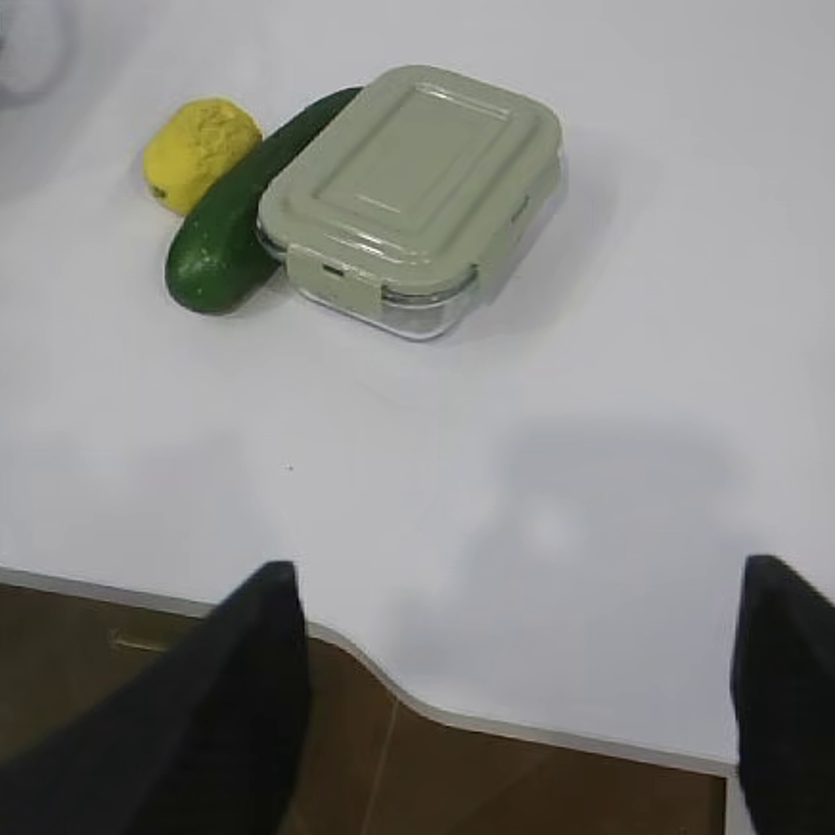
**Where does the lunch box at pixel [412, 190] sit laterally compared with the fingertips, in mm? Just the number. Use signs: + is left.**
+40

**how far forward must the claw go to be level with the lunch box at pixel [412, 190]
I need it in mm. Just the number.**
318

